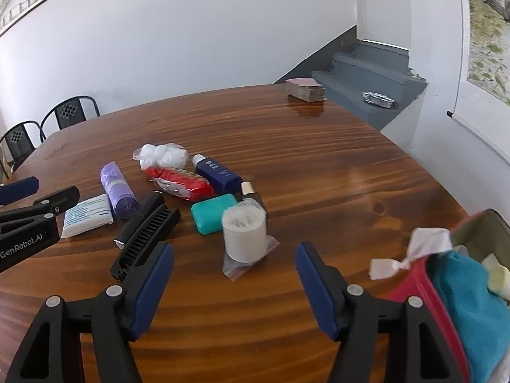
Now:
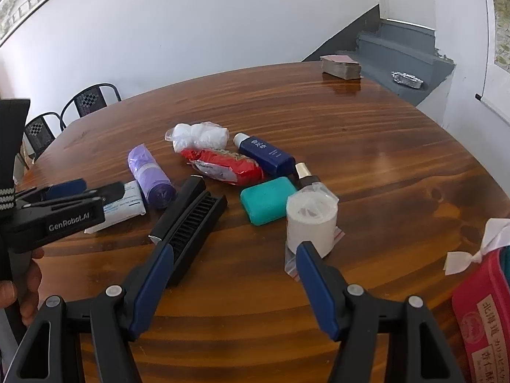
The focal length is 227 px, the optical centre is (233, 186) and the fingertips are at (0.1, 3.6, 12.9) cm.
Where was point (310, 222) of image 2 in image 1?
[239, 230]
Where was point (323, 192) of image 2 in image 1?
[254, 206]
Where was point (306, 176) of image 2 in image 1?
[249, 193]
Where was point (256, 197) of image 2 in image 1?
[204, 210]
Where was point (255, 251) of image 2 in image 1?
[200, 256]
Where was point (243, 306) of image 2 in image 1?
[187, 299]
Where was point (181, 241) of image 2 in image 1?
[139, 245]
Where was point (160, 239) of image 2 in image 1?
[123, 244]
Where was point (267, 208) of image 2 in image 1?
[213, 220]
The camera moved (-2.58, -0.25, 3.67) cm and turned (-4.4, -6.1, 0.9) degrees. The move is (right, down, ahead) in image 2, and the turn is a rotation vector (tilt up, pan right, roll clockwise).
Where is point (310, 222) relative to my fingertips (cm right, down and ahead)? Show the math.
Match in image 1: (239, 230)
Lens distortion: too large to triangulate
Depth by eye ≈ 13.9 cm
Right of the camera ≈ 4.9 cm
Down from the camera ≈ 2.3 cm
From the fingertips = (right, down, depth) − fingertips = (4.9, 2.3, 13.9) − (0.1, 3.6, 12.9) = (4.8, -1.3, 1.0) cm
Between the fingers? maybe
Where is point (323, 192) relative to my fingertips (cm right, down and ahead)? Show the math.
Match in image 1: (254, 206)
Lens distortion: too large to triangulate
Depth by eye ≈ 15.2 cm
Right of the camera ≈ 6.4 cm
Down from the camera ≈ 0.4 cm
From the fingertips = (right, down, depth) − fingertips = (6.4, 0.4, 15.2) − (0.1, 3.6, 12.9) = (6.3, -3.2, 2.3) cm
Between the fingers? no
